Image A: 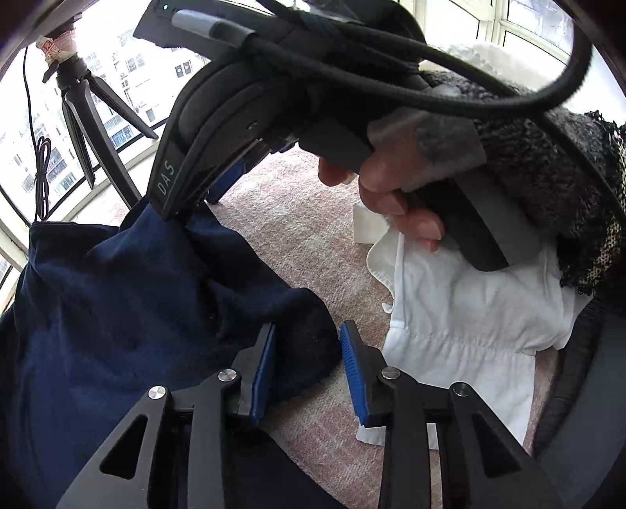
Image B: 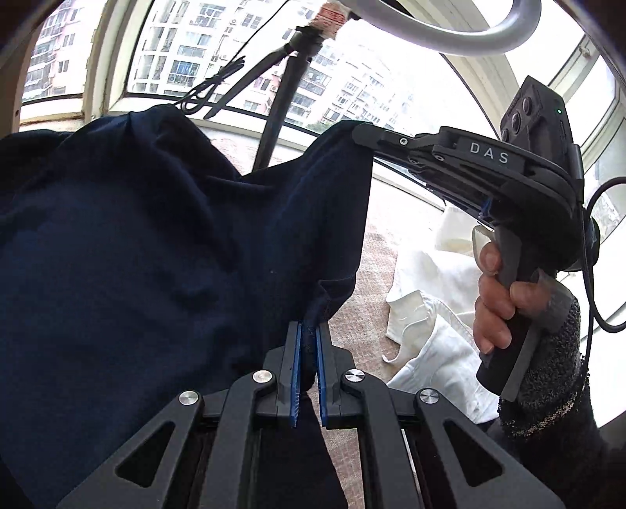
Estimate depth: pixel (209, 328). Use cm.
I'd estimate 14.0cm.
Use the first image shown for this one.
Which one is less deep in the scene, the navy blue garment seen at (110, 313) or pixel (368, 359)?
Pixel (368, 359), I think.
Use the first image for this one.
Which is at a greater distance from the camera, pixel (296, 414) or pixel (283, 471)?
Pixel (296, 414), I'd say.
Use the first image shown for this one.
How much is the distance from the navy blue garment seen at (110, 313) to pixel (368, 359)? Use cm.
About 17.4cm apart.
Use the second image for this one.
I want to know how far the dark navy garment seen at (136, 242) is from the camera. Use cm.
13.3cm, roughly.
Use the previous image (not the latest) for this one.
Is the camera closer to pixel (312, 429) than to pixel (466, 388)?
nope
